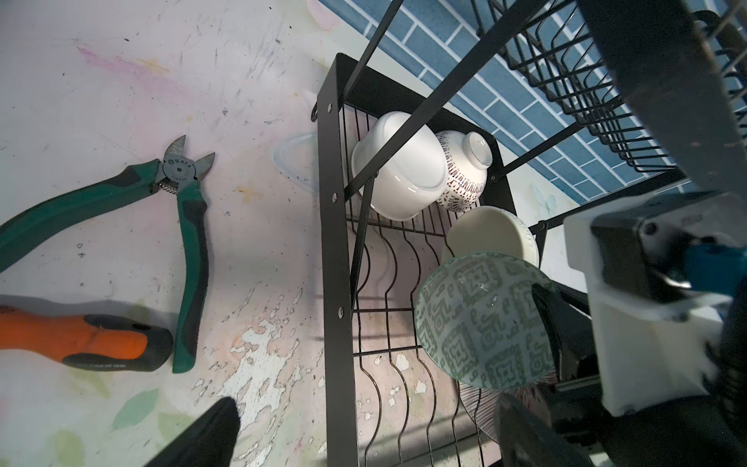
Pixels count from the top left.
Give me the range from the camera to the green-patterned bowl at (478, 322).
Options: 5.7 centimetres | 15.8 centimetres | 26.2 centimetres | 9.5 centimetres
26.2 centimetres
Give me the range from the camera to the orange-handled screwdriver.
Options: 4.6 centimetres | 15.3 centimetres | 8.4 centimetres
15.3 centimetres
I'm aiming for the orange-handled screwdriver: left or right from here?
Options: left | right
left
The green-patterned bowl: left or right of the hand?
Options: left | right
right
